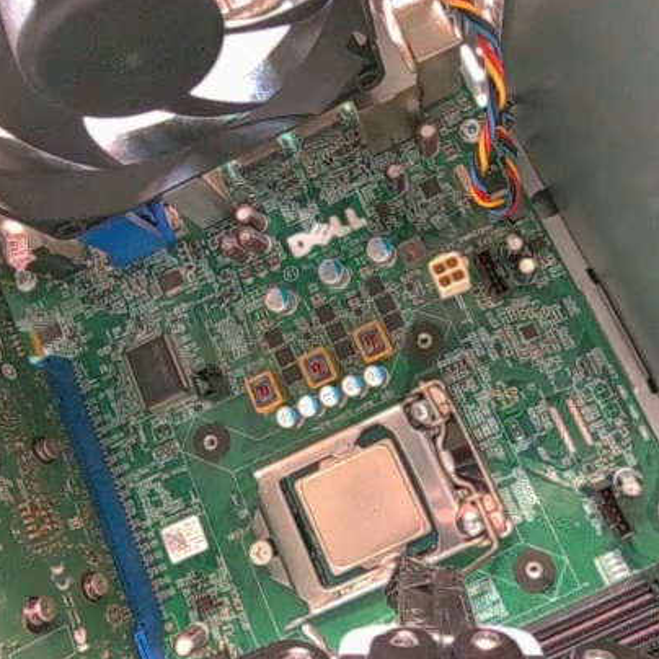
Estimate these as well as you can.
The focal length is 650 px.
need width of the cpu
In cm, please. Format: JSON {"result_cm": 3.4}
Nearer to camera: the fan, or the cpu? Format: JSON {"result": "fan"}
